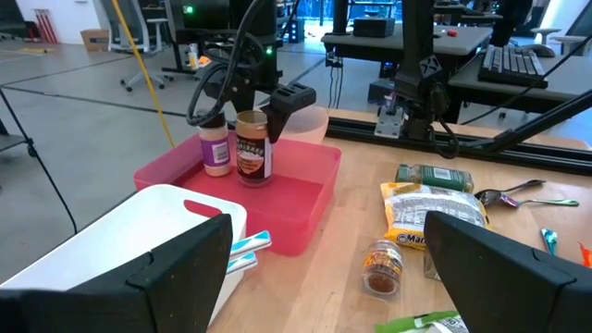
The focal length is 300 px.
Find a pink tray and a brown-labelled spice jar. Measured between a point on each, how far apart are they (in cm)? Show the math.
Pink tray: pixel (305, 195), depth ≈ 47.6 cm
Brown-labelled spice jar: pixel (252, 153), depth ≈ 45.5 cm
Offset in the image plane ≈ 10.5 cm
Depth offset = 47.6 − 45.5 = 2.1 cm
Total distance = √(offset in the image plane² + depth offset²) = √(10.5² + 2.1²) = 10.7 cm
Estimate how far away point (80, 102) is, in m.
3.34
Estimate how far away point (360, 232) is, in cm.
40.6
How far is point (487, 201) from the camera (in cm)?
45.5
